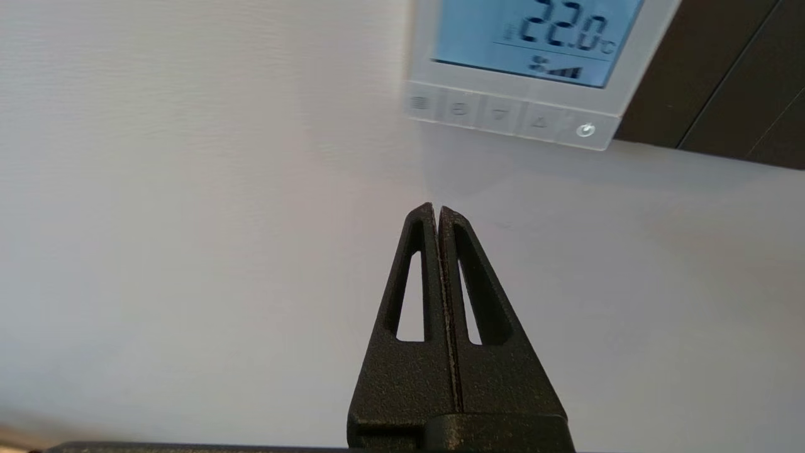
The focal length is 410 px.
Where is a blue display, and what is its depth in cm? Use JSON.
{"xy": [555, 39], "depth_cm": 14.1}
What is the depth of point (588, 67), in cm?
14.5
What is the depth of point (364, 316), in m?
0.29
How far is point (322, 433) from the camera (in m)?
0.45
